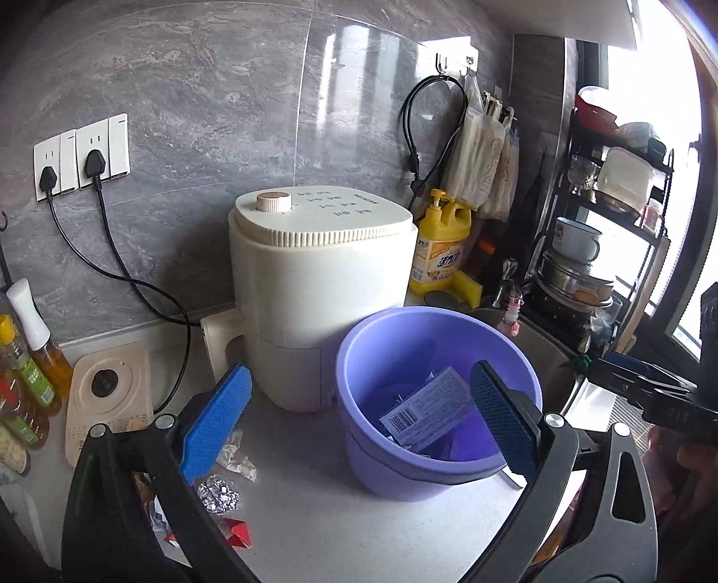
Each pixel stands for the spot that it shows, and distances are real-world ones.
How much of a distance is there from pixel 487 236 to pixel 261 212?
0.62 metres

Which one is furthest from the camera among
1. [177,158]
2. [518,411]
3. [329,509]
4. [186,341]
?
[186,341]

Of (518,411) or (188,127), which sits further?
(188,127)

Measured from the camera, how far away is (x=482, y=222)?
68.1 cm

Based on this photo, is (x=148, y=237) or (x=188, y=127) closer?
(x=188, y=127)

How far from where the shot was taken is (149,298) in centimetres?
35.9

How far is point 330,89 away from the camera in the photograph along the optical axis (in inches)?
14.13

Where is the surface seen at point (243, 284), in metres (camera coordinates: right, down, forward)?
(-0.122, -0.004, 0.276)

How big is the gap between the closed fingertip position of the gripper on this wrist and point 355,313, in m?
0.15

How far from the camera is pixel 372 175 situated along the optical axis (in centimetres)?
48.8

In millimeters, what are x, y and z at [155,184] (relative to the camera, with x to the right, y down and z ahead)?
(-284, -145, 291)

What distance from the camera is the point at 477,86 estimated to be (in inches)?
18.00

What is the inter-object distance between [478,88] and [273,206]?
1.797 ft

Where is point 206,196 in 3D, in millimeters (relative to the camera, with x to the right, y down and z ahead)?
(-224, -134, 347)

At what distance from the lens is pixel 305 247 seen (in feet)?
0.73

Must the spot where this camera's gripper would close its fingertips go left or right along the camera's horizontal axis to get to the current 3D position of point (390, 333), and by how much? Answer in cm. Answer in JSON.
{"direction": "right", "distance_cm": 3.5}

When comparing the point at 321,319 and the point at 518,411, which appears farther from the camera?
the point at 321,319

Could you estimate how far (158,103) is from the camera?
0.765ft

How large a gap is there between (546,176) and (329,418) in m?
0.73

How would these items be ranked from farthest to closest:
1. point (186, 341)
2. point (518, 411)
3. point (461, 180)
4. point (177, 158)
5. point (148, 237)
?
point (461, 180), point (186, 341), point (148, 237), point (177, 158), point (518, 411)

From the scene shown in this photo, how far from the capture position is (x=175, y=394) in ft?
1.06

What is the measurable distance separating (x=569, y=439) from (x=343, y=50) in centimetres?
51.7

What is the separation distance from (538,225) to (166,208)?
806 mm

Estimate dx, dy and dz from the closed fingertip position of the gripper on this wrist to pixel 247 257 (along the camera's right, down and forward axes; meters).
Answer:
(-0.105, -0.063, 0.115)

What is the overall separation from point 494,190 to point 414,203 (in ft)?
0.71

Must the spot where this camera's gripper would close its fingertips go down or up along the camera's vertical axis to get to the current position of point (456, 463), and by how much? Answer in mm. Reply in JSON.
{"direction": "down", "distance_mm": 83}

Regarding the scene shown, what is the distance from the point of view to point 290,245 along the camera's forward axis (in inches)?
8.71
